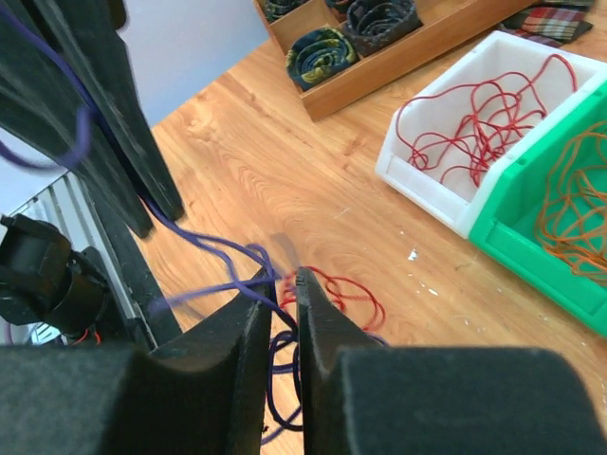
Need the left-right offset of the white bin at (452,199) wrt the fingertips. In centimetres, please. Number only. Use signs: + is right. 13.7
How far does the TCP still need to travel forward to reach the level of the white bin? In centimetres, please. Number only. 16.7
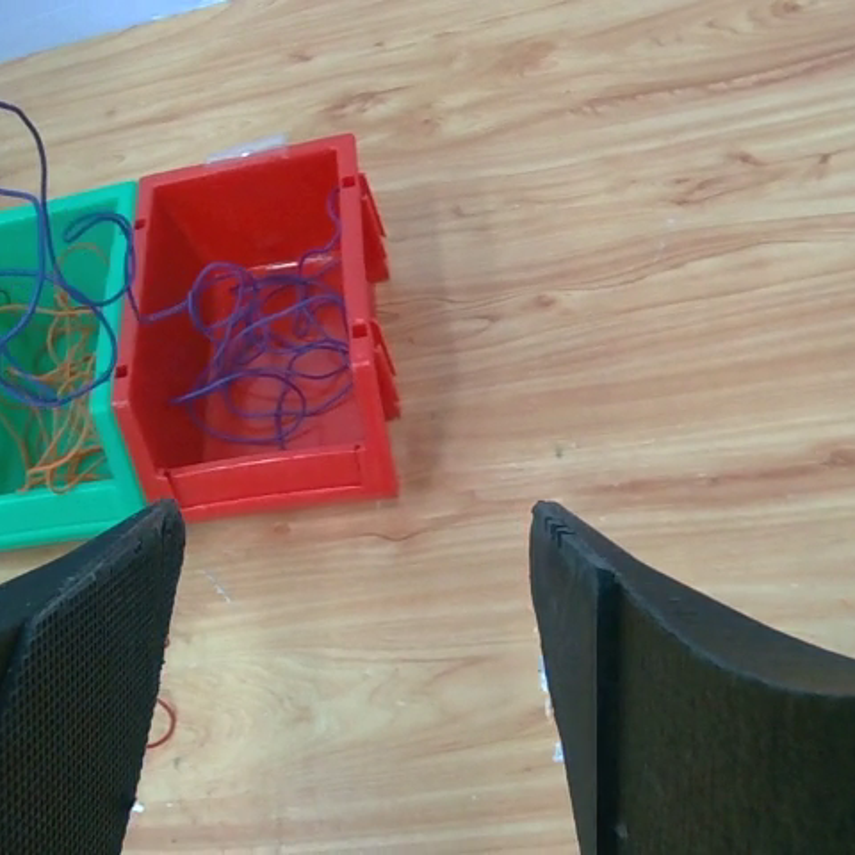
Need the left-right offset of the red bin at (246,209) wrt the fingertips. In centimetres, please. Number only. Count right as positive. -7.3
How far does the TCP still need to travel forward to reach the level of the red bin? In centimetres, please. Number only. 28.0
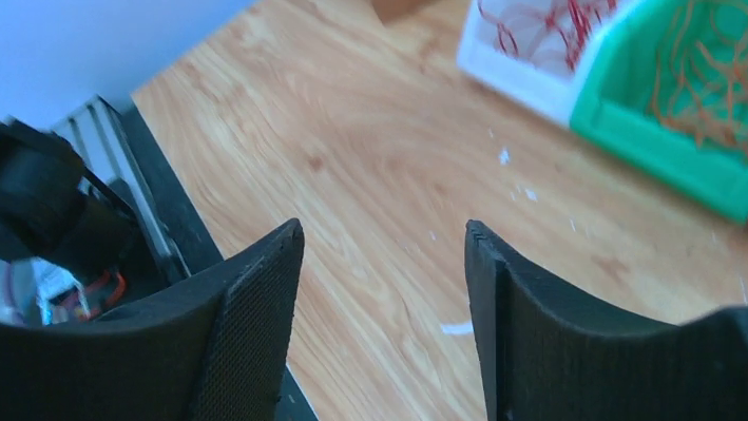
Need the left-right offset of the white bin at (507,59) wrt the fingertips. In centimetres, please. Number only. Use signs: + is right. 8.8
How far does the TCP still need to travel forward to reach the level of the white bin? In centimetres, please. Number only. 21.9
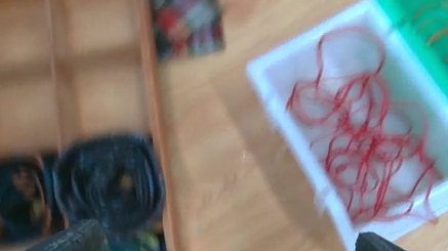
Need the left-right offset of the wooden divided tray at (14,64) wrt the fingertips. In centimetres, please. Number only. Use signs: + is right. -20.4
How far does the TCP still need to travel forward to reach the level of the wooden divided tray? In centimetres, please. Number only. 26.3
